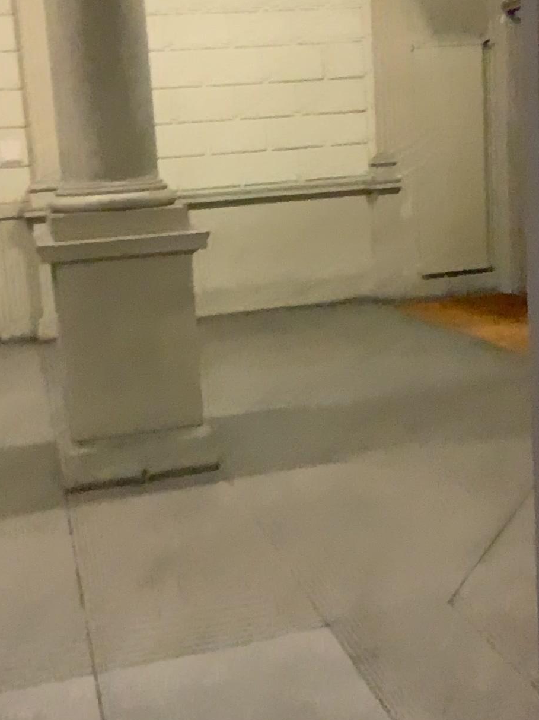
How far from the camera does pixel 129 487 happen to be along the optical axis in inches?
198

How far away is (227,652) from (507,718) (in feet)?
3.19

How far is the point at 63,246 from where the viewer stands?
4.80 metres

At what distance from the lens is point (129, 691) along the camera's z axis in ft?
10.5

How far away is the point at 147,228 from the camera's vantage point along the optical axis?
194 inches

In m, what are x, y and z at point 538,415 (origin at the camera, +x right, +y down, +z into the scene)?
(0.64, 0.13, 2.28)

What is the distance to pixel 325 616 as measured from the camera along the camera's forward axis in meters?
3.61

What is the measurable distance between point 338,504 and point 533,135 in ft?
9.08

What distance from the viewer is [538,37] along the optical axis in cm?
212

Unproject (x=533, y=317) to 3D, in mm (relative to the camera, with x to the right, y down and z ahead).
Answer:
(614, -99, 2210)

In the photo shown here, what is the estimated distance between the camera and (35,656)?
3461 mm

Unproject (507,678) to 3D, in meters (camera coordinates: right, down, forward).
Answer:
(0.77, 1.02, 3.17)

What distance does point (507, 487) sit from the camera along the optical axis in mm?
4734

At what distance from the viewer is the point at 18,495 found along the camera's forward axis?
5.00 m
